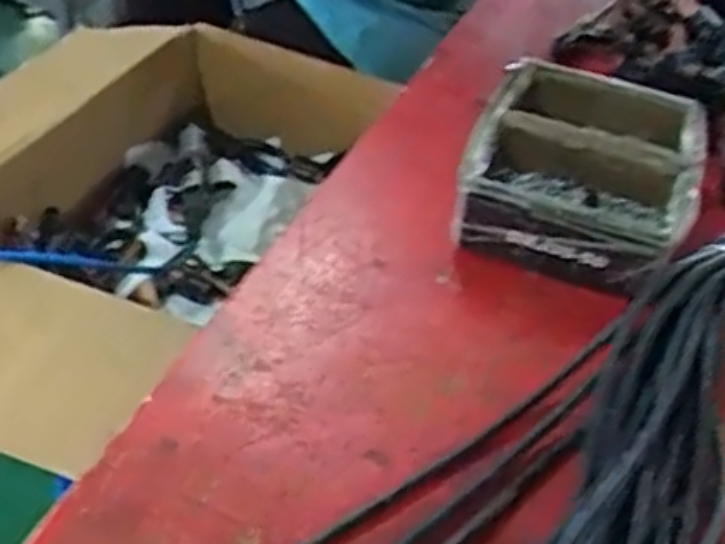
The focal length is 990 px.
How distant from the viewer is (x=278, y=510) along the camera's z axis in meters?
0.64

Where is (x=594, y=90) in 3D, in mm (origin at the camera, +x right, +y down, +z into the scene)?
(221, -172, 938)

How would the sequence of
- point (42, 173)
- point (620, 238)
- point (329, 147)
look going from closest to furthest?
point (620, 238)
point (329, 147)
point (42, 173)

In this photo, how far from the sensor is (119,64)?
127.5 centimetres

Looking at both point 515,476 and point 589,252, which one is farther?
point 589,252

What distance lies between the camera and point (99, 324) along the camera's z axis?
85.3 cm

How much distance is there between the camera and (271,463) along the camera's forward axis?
669mm

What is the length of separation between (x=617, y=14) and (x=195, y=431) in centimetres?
75.5

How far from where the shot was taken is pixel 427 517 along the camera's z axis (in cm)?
63.6

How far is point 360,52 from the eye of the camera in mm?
1454

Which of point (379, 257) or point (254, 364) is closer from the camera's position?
point (254, 364)

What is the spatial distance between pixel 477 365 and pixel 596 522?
16.2cm

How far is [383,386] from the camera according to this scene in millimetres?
717

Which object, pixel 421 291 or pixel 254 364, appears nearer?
pixel 254 364

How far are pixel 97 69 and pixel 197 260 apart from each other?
34.6cm

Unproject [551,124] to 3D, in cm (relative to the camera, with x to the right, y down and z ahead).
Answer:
(17.1, -13.3, 89.2)

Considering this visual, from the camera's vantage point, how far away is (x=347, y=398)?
0.71 metres

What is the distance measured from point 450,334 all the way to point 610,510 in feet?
0.65

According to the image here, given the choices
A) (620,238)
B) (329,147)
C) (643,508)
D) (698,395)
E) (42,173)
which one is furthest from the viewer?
(42,173)

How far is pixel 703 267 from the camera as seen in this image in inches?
31.16

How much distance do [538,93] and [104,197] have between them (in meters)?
0.57

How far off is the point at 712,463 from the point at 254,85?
0.83m

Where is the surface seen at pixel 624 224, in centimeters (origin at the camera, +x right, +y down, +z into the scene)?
(21.0, -3.8, 79.3)
